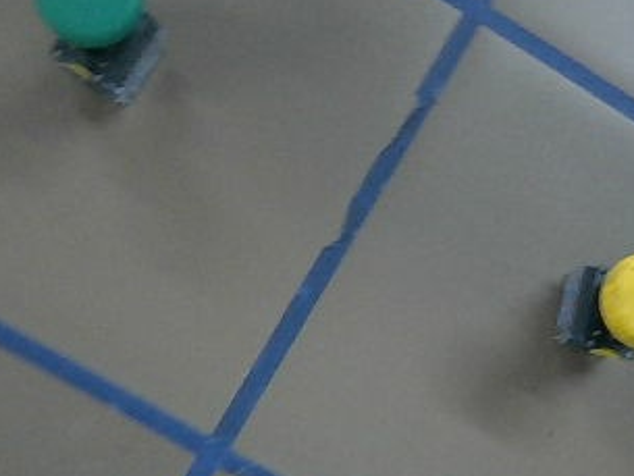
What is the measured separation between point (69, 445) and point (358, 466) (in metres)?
0.123

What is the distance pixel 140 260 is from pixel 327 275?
3.19 inches

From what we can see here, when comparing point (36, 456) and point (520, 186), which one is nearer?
point (36, 456)

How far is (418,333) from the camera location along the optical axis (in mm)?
434

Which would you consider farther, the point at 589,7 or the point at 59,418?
the point at 589,7

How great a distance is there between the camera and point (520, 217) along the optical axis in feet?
1.456

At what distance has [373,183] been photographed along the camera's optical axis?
1.450 feet

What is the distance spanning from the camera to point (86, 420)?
421mm

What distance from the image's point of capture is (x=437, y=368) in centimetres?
43.2

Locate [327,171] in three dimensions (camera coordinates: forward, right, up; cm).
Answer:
(44.2, 0.5, 3.0)

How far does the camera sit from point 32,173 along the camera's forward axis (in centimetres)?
43.4

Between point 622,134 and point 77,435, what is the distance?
0.282m

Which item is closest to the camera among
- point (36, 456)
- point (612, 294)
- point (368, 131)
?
point (612, 294)

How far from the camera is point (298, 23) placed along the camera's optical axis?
1.477ft

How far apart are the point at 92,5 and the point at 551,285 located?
228mm

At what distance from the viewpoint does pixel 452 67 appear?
1.481 ft

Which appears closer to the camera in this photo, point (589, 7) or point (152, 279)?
point (152, 279)

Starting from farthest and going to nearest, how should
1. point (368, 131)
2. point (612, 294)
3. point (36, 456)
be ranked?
point (368, 131) → point (36, 456) → point (612, 294)

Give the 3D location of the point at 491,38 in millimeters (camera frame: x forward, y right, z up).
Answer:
(454, 82, 93)

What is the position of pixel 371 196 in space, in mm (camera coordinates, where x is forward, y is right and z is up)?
(441, 25, 19)

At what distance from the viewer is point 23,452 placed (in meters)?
0.418

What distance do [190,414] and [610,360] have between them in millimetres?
192

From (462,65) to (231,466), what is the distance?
21.0 cm
